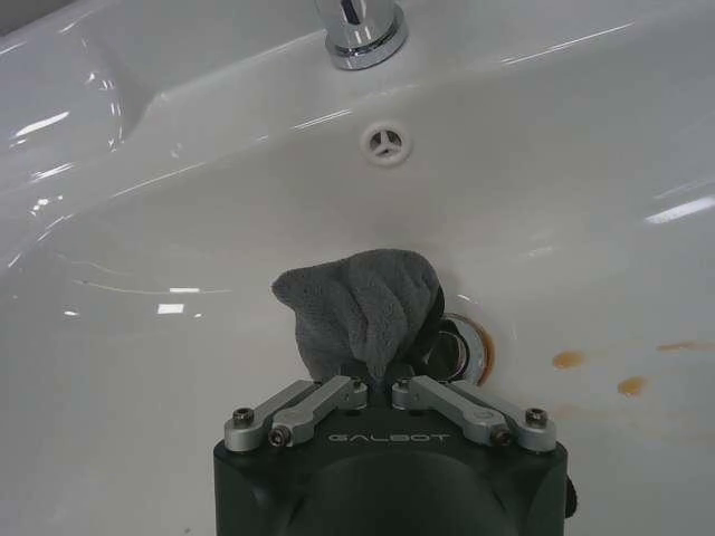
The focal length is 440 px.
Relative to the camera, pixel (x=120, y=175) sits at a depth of 29.7 cm.
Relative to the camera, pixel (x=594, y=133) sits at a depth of 22.4 cm.
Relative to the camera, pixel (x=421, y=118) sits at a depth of 23.8 cm.
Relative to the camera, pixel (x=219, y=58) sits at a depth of 30.4 cm.
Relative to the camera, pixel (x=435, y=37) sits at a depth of 24.6 cm.
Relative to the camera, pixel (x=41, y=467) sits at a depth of 28.8 cm.
